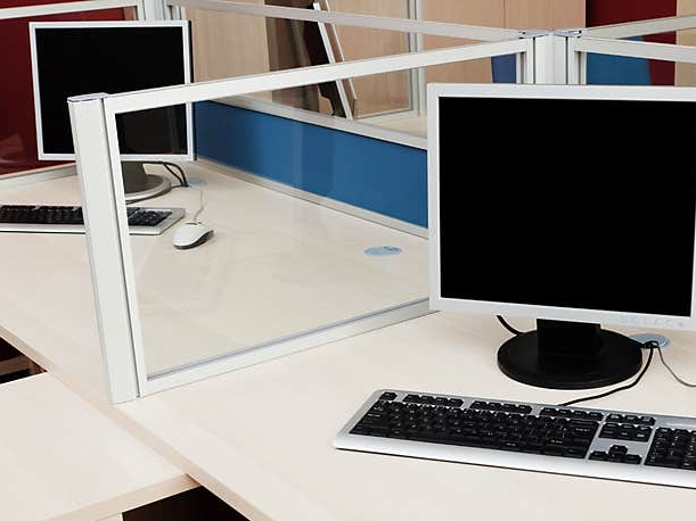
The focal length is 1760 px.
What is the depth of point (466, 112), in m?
2.223
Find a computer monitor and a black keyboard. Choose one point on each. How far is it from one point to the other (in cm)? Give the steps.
Computer monitor: pixel (570, 218), depth ≈ 220.8 cm
Black keyboard: pixel (543, 438), depth ≈ 205.1 cm
Offset across the image ≈ 27.4 cm
Depth offset = 220.8 - 205.1 = 15.7 cm
Total distance = sqrt(offset across the image^2 + depth offset^2) = sqrt(27.4^2 + 15.7^2) = 31.6 cm
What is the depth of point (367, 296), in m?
2.516
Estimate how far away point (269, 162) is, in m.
2.980
